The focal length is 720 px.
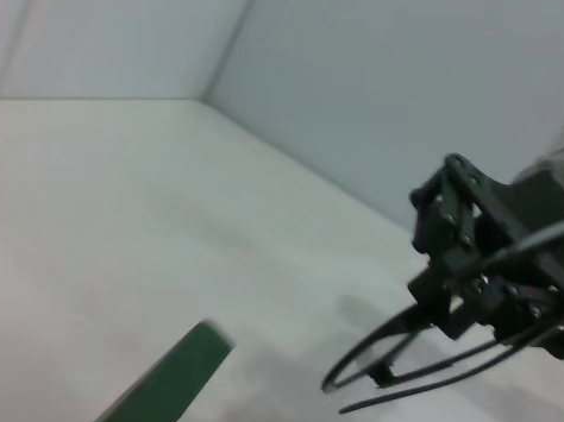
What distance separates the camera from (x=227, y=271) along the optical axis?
1.730 ft

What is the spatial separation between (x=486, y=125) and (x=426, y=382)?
0.397 metres

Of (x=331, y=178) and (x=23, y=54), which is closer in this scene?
(x=23, y=54)

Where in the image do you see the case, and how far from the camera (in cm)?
[155, 408], 21.7 cm

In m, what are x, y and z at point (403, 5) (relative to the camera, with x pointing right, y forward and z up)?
(0.140, 0.846, 0.238)

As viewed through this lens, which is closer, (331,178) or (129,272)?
(129,272)

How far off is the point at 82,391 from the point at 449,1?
653 mm

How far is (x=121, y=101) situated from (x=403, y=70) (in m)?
0.329

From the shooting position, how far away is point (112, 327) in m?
0.393

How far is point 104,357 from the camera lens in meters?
0.366

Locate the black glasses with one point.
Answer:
(433,360)

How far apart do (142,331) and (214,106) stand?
0.565 m

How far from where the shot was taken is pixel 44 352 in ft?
1.135

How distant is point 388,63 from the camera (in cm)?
85.9

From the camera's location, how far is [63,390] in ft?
1.080

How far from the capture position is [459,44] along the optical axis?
0.833 metres

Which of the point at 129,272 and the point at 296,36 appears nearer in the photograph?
the point at 129,272

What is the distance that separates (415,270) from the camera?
0.756m

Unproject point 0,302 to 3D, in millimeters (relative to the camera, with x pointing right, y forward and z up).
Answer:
(-142, 362, -46)
